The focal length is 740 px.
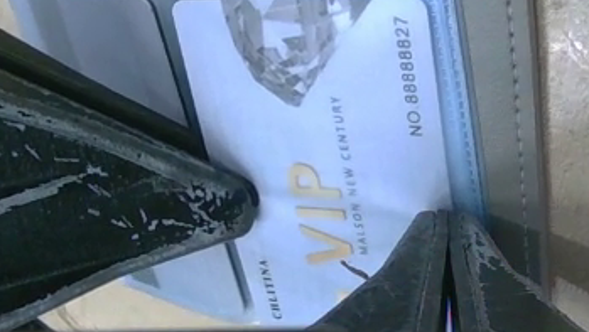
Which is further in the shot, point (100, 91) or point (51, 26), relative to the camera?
point (51, 26)

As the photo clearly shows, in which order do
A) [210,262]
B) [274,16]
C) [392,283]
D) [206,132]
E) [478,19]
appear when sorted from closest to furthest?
[392,283] < [478,19] < [274,16] < [206,132] < [210,262]

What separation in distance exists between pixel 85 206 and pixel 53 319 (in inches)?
7.63

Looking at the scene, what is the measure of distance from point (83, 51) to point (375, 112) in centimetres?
8.6

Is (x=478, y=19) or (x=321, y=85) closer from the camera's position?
(x=478, y=19)

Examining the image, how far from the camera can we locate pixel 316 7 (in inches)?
5.54

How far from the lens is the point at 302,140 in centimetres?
15.7

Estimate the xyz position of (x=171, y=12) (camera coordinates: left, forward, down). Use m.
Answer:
(0.026, 0.166, -0.034)

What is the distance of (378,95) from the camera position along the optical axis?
0.462 feet

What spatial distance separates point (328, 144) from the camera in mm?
153

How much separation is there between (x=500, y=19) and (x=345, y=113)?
38 mm

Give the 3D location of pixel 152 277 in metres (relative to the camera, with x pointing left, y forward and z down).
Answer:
(0.039, 0.227, 0.031)

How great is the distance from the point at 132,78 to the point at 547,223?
0.103 m

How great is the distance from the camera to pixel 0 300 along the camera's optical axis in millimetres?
157

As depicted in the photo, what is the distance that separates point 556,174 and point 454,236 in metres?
0.026

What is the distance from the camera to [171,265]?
214 mm

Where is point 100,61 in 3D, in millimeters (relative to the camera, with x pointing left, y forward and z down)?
(46, 191, -26)

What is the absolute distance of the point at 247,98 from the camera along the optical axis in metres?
0.161

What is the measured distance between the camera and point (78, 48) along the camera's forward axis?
0.640 ft

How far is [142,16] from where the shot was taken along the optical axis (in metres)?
0.173

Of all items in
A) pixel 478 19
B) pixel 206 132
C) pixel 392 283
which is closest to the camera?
pixel 392 283

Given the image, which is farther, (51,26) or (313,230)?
(51,26)

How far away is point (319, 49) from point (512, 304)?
71mm
